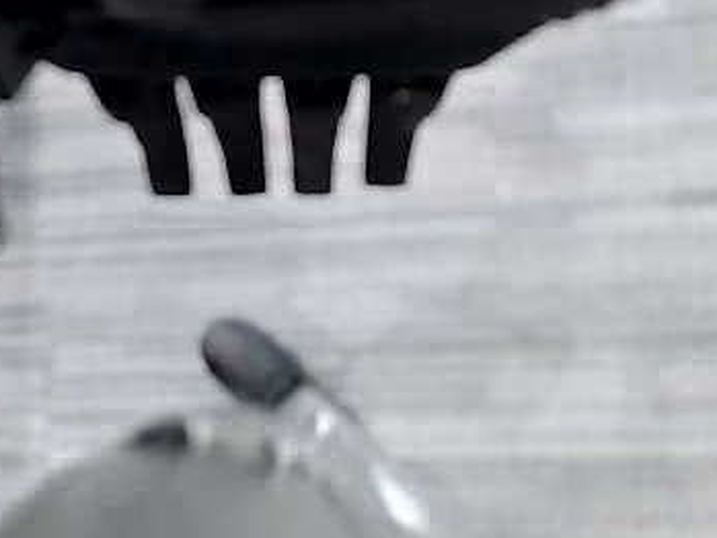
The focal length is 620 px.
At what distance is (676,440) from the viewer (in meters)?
0.598

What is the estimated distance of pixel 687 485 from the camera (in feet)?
1.966

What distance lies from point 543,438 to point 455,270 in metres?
0.169

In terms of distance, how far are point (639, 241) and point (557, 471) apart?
8.77 inches

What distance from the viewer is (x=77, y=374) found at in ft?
2.013

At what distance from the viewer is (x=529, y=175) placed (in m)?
0.608

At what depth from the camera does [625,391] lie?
0.598 m

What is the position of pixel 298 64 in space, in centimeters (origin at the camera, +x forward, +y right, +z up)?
(7.5, -0.7, 2.6)

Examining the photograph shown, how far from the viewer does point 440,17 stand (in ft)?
0.218

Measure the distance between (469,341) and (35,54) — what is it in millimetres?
562

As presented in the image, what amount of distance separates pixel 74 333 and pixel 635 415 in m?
0.540

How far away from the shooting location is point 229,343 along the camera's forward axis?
1.987 feet

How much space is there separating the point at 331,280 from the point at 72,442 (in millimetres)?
305

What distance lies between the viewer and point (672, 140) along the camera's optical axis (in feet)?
1.979

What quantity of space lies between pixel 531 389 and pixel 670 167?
9.58 inches

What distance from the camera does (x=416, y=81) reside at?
94mm

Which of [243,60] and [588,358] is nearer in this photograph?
[243,60]

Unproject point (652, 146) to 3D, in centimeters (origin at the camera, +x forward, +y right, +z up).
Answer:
(60.4, 27.3, 11.6)

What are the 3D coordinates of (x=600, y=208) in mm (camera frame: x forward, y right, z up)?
(604, 225, 58)

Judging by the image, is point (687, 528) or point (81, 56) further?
point (687, 528)
